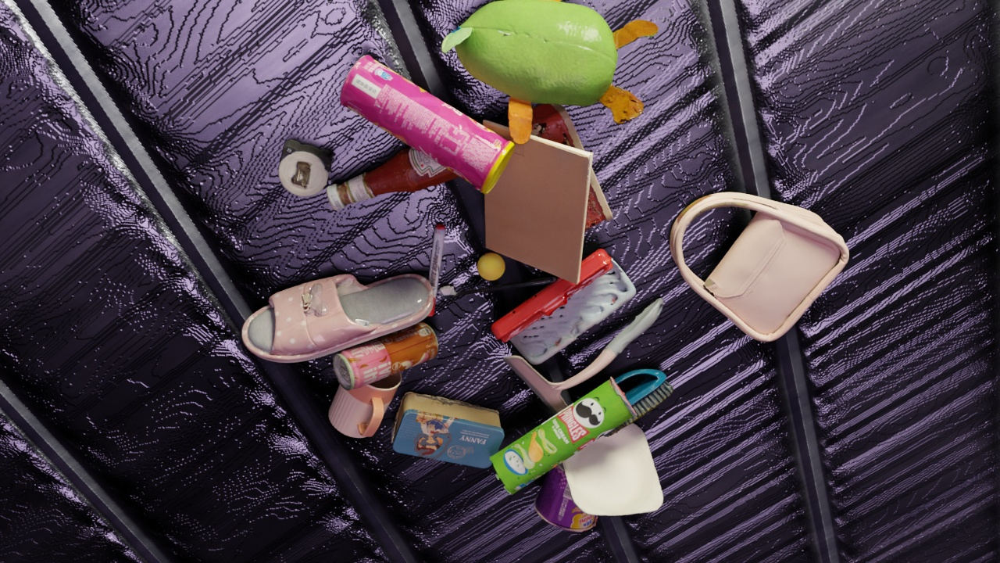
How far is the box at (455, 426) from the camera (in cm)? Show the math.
Edges: (395, 421), (503, 441)
Physical span across the view ≈ 17.7 cm
Span in pixels = √((503 − 395)² + (441 − 421)²) = 110 px
Focal length ≈ 720 px
Depth = focal length × physical span / span in pixels = 720 × 17.7 / 110 = 115.9 cm
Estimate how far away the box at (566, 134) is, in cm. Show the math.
Edges: (540, 104), (600, 223)
Physical span across the view ≈ 17.5 cm
Span in pixels = √((600 − 540)² + (223 − 104)²) = 133 px
Depth = focal length × physical span / span in pixels = 720 × 17.5 / 133 = 94.7 cm
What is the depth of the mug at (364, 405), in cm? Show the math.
Edges: (333, 426), (400, 374)
Physical span across the view ≈ 12.9 cm
Span in pixels = √((400 − 333)² + (426 − 374)²) = 85 px
Depth = focal length × physical span / span in pixels = 720 × 12.9 / 85 = 109.3 cm
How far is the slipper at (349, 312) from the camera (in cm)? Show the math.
Edges: (242, 341), (432, 287)
Physical span across the view ≈ 27.6 cm
Span in pixels = √((432 − 242)² + (341 − 287)²) = 198 px
Depth = focal length × physical span / span in pixels = 720 × 27.6 / 198 = 100.4 cm
